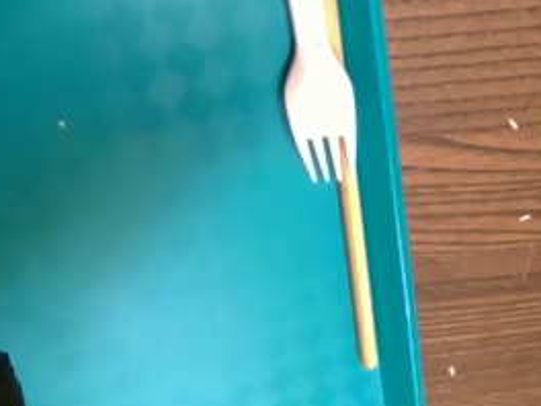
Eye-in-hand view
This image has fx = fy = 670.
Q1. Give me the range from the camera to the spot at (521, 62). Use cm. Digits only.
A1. 27.5

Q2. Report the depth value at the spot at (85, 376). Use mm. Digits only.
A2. 280

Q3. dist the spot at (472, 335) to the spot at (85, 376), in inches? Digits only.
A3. 7.1

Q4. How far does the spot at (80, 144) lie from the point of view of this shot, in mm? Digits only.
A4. 243

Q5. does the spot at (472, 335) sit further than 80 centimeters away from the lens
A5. No.

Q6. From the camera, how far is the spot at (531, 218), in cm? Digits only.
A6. 31.0

